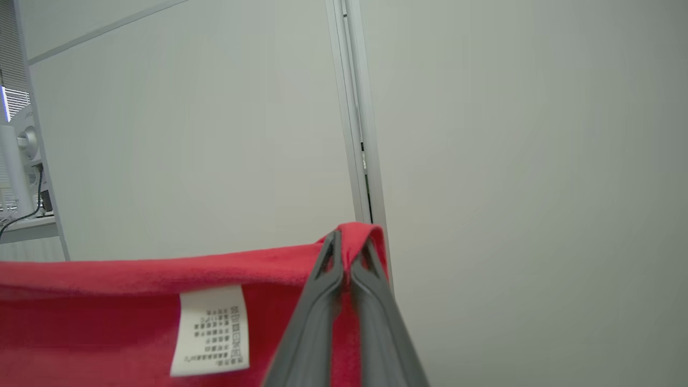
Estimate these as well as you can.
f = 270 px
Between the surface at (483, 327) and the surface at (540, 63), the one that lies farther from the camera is the surface at (483, 327).
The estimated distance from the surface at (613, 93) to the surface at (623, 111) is 39 millimetres.
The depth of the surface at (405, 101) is 542 millimetres.
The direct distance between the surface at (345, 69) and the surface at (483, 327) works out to 636 millimetres.
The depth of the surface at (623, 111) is 467 millimetres.
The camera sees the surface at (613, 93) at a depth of 463 millimetres.
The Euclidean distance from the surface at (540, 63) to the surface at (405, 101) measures 254 millimetres.
